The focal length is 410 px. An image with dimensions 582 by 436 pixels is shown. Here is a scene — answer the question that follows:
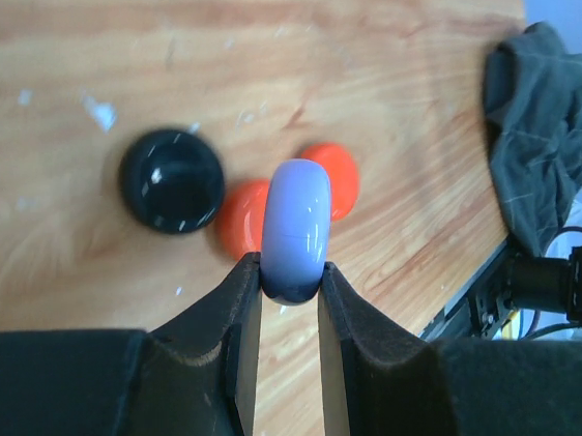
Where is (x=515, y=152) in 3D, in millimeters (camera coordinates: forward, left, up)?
(465, -260, 76)

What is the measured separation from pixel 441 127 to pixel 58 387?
15.72 inches

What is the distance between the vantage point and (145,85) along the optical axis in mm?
182

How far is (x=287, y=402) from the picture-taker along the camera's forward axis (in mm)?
244

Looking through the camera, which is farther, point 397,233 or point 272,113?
point 397,233

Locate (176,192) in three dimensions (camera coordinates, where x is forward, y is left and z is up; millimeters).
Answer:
(172, 49, 11)

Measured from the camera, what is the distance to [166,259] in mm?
190

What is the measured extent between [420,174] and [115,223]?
26.7 centimetres

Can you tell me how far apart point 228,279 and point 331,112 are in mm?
184

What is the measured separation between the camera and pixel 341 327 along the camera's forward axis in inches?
3.28

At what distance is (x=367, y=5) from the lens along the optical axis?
0.301 meters

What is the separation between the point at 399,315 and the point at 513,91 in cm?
28.0

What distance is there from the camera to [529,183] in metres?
0.487

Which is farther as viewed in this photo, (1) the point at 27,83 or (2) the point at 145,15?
(2) the point at 145,15

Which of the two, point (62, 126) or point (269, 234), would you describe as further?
point (62, 126)

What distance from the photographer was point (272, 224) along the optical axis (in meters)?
0.117

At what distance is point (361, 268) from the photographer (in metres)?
0.295
